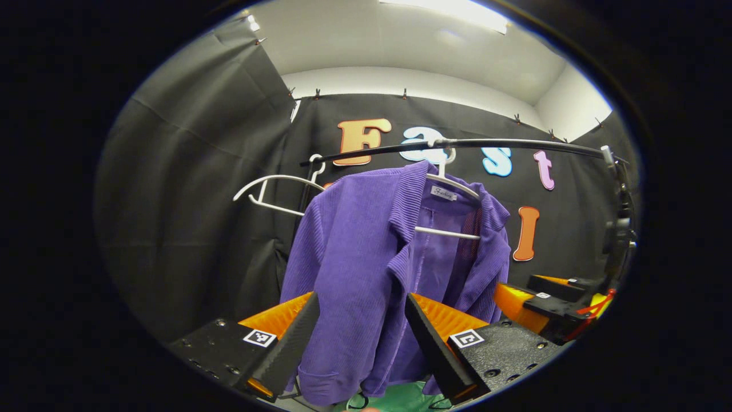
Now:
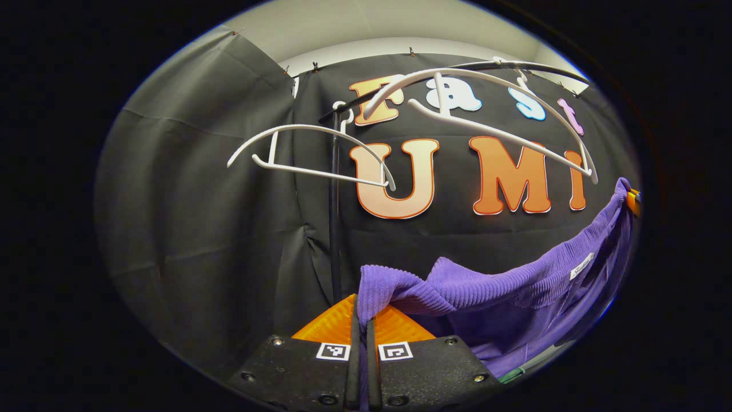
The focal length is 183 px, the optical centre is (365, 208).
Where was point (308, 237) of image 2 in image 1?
[276, 249]
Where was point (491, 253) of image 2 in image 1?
hidden
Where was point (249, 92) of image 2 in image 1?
[254, 113]
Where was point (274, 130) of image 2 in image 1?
[264, 179]
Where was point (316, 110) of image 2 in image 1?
[306, 139]
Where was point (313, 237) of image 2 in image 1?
[280, 250]
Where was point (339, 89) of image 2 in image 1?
[330, 123]
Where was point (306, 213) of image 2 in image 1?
[278, 229]
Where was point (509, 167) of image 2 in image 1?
hidden
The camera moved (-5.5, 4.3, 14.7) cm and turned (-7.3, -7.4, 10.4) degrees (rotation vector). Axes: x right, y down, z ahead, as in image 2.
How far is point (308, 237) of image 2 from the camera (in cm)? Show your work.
In image 1: (276, 249)
Lens distortion: too large to triangulate
Depth ≈ 73.7 cm
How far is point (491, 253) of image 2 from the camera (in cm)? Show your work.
In image 1: hidden, so can't triangulate
Depth ≈ 47.9 cm
